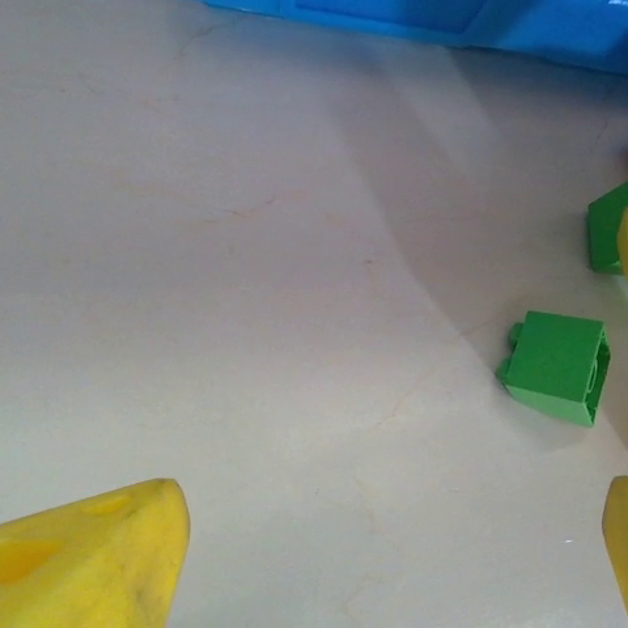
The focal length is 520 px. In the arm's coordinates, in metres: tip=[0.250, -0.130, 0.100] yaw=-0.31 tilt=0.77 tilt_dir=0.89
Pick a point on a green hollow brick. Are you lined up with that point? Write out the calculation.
Green hollow brick: pixel (552, 373)
Spot straight below the gripper: (311, 480)
Error right in the picture ≈ 0.081 m
Error up in the picture ≈ 0.035 m
Picture right, in the arm's axes = (cos(yaw), sin(yaw)) = (cos(-0.31), sin(-0.31)) = (0.952, -0.305)
Picture up, in the arm's axes = (-sin(yaw), cos(yaw)) = (0.305, 0.952)
Move = error right × picture right + error up × picture up = 0.081 × (0.952, -0.305) + 0.035 × (0.305, 0.952) = (0.088, 0.009) m
New position = tip + move = (0.250, -0.130) + (0.088, 0.009) = (0.338, -0.121) m
Length of the move = √(0.088² + 0.009²) = 0.088 m
Lined up (within 0.02 m)? 0.088 ≥ 0.02, so no
